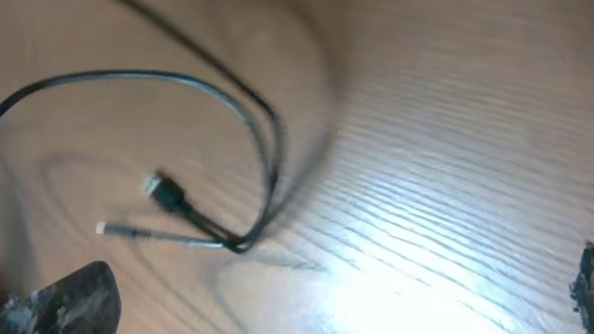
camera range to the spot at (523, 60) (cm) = 20.5
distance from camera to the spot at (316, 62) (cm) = 26.7
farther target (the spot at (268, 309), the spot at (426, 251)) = spot at (268, 309)
